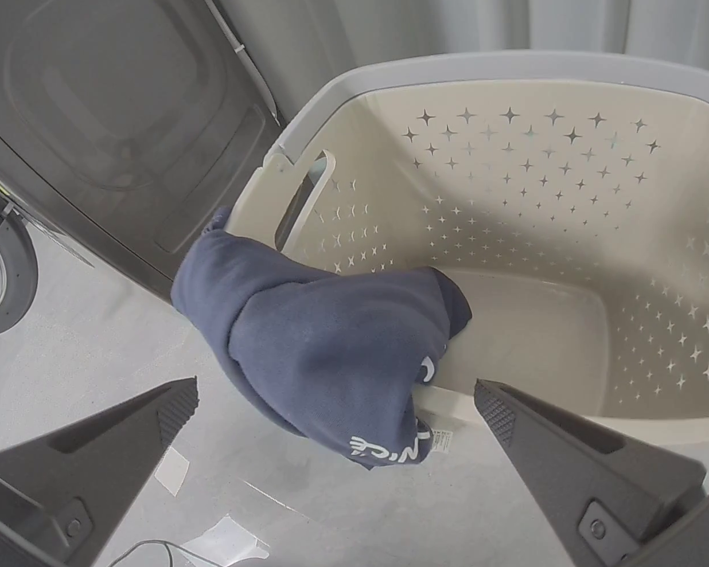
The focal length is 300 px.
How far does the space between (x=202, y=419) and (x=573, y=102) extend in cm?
71.0

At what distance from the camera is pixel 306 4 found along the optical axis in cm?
40.6

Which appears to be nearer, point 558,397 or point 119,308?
point 558,397

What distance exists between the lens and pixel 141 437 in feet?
0.225

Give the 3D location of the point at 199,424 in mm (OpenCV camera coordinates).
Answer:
(-287, 281, 510)

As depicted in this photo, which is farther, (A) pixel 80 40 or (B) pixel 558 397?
(B) pixel 558 397

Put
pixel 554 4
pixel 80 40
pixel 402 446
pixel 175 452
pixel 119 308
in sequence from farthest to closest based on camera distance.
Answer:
pixel 119 308 > pixel 175 452 > pixel 554 4 > pixel 80 40 > pixel 402 446

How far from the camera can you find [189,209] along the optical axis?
0.379m

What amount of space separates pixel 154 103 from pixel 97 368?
77.7 cm

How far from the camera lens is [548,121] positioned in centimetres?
22.0

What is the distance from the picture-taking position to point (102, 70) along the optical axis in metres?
0.212

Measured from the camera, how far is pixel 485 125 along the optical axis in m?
0.250

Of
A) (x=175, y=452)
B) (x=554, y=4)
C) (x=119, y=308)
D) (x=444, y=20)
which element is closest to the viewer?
(x=554, y=4)

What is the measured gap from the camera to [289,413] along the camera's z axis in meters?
0.128

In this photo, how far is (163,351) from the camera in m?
0.621

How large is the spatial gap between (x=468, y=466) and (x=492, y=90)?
1.458 feet

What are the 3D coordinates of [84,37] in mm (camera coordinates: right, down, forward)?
(-301, -261, 175)

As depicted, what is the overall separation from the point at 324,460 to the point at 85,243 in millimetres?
438

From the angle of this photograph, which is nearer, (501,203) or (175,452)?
(501,203)

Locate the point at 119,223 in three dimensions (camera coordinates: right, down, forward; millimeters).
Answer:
(-282, -63, 289)

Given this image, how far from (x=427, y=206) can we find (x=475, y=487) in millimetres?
383

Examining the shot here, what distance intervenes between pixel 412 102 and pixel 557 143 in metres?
0.148

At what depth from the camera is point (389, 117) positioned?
27.4 cm
